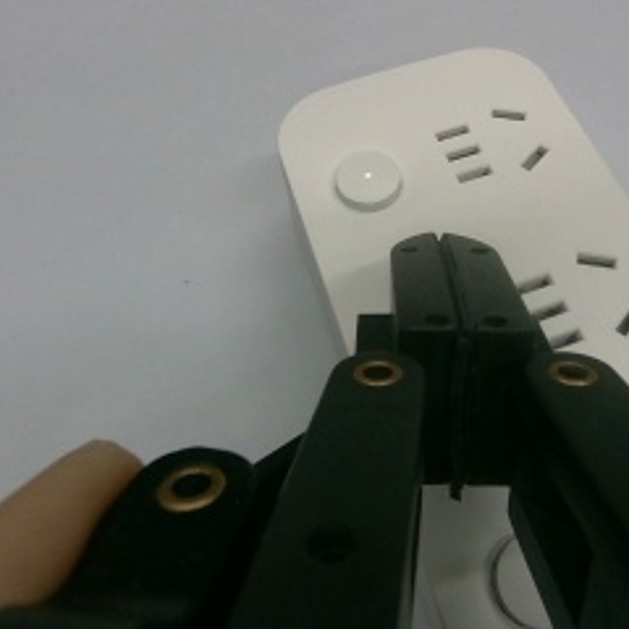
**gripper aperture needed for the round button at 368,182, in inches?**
Approximately 0.6 inches.

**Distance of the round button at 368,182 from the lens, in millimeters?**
Around 129 millimeters.

